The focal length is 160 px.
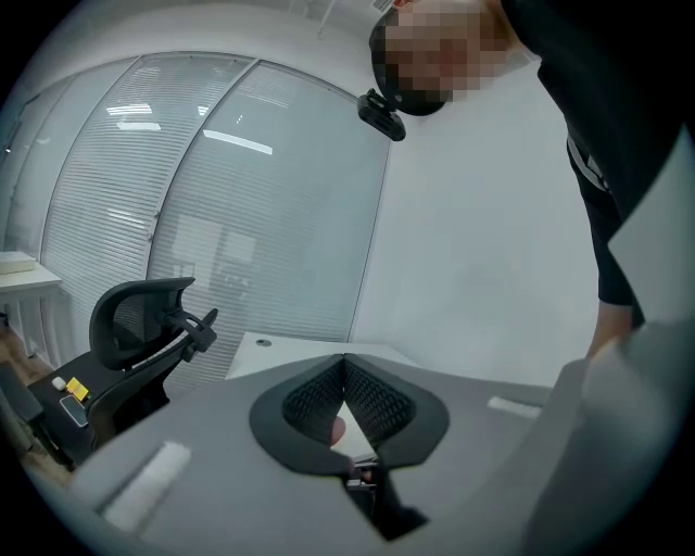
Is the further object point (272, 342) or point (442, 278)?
point (442, 278)

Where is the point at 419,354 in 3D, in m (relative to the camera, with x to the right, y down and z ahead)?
(0.393, 0.422, 0.794)

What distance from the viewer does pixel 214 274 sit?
0.605 m

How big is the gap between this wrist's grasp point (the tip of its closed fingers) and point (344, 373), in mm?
18

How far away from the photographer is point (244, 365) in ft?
1.365

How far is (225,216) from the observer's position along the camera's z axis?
60.4 cm

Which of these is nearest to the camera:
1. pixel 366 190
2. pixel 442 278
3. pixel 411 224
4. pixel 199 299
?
pixel 199 299

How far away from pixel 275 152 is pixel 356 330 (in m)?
1.060

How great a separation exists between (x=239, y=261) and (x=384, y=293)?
0.814 metres

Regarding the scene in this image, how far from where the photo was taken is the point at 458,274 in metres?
0.714

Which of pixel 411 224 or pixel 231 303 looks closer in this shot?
pixel 231 303

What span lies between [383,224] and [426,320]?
2.012 feet

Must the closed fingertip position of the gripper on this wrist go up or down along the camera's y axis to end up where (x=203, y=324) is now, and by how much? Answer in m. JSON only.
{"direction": "down", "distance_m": 0.066}

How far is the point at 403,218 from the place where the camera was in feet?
3.376

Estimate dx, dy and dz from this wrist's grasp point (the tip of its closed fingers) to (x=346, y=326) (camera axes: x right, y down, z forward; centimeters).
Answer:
(-0.8, 23.3, 80.8)

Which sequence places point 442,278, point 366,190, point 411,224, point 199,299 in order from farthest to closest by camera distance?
point 411,224 > point 366,190 > point 442,278 > point 199,299

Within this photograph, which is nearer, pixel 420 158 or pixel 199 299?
pixel 199 299

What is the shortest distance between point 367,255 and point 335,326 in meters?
0.444

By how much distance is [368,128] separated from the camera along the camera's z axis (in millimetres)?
886

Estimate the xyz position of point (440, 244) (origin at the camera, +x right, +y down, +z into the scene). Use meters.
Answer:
(0.519, -0.178, 0.830)

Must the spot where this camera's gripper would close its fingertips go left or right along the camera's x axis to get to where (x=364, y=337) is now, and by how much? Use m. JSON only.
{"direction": "right", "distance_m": 0.097}

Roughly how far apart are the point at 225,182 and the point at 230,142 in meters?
0.225

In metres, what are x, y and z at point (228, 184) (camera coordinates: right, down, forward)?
(-0.538, -0.423, 0.590)

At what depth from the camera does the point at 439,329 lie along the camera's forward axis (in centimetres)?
74.0

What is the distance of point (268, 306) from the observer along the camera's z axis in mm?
725

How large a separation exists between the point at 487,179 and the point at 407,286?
755 millimetres

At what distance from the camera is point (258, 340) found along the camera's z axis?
24.42 inches
